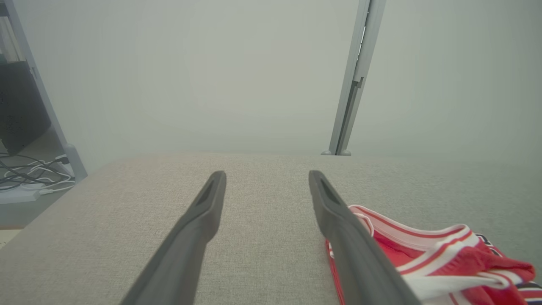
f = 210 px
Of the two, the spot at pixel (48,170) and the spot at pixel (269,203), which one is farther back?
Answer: The spot at pixel (48,170)
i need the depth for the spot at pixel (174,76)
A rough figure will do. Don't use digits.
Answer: Sixty-two centimetres
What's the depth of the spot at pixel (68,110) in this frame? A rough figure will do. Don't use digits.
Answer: Sixty-five centimetres
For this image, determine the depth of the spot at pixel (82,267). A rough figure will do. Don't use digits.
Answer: Twenty-two centimetres
